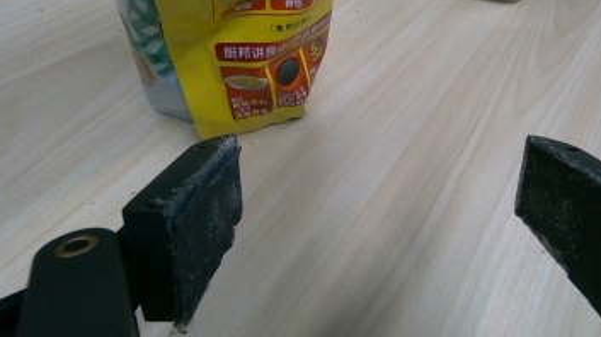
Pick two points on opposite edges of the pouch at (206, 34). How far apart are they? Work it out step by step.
True size ≈ 6.8 cm
Endpoints: (128, 34), (327, 34)
Size in the image = 327 − 128 = 199 px
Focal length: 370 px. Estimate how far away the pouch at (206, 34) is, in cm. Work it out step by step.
Distance = focal length × true size / size in the image = 370 × 6.8 / 199 = 12.6 cm
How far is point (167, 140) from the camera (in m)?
0.154
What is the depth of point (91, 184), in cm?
13.9
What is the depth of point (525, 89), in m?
0.200
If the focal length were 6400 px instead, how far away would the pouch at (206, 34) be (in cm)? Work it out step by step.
Distance = focal length × true size / size in the image = 6400 × 6.8 / 199 = 218.7 cm
